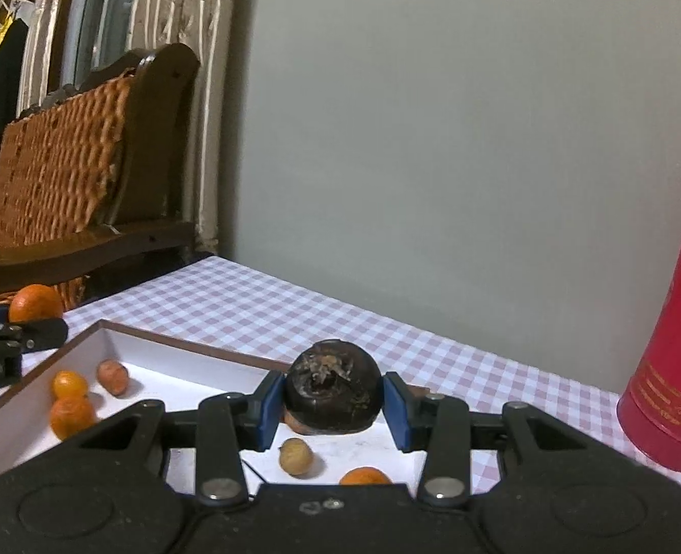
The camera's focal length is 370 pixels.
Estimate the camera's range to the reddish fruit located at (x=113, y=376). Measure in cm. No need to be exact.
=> 29 centimeters
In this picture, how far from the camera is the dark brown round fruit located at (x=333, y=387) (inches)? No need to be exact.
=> 5 inches
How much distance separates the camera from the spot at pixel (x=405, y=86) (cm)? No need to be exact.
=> 47 centimeters
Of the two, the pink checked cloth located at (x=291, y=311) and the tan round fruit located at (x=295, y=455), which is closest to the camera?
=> The tan round fruit
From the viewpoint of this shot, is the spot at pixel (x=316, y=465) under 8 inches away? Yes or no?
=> No
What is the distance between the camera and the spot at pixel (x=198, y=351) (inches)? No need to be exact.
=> 13 inches
